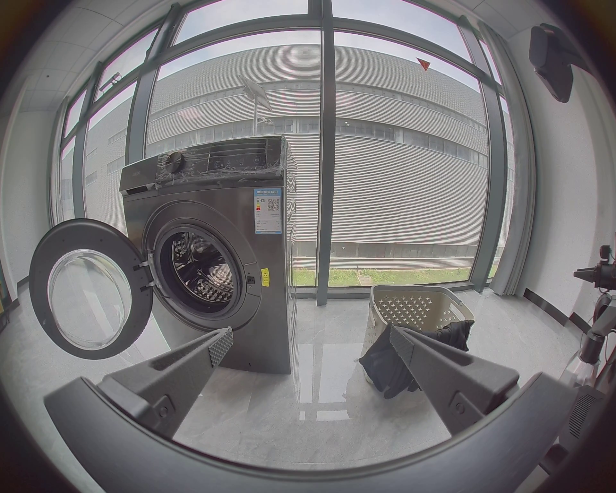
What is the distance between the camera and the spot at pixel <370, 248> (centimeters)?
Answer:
That's 111.7 centimeters.
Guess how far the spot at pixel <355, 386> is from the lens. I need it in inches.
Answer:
I'd say 21.0 inches.
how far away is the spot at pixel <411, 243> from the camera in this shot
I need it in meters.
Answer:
It's roughly 1.102 meters from the lens.
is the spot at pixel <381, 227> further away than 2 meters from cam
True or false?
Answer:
false
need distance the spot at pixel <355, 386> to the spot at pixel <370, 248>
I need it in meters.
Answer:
I get 0.839 meters.
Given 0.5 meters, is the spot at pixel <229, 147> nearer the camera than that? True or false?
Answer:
true
